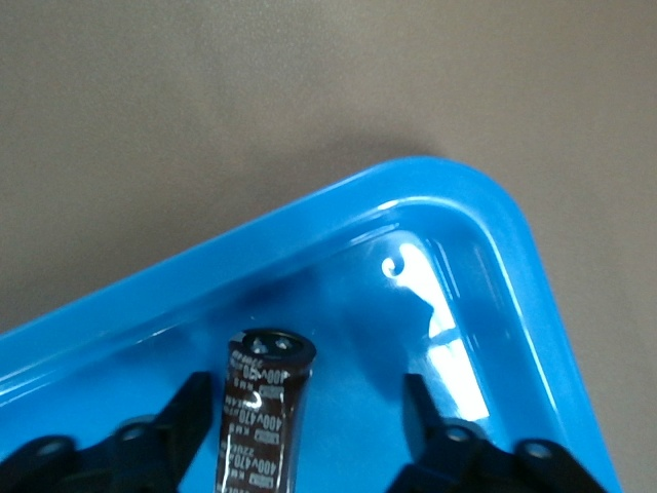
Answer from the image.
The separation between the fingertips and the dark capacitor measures 4 cm.
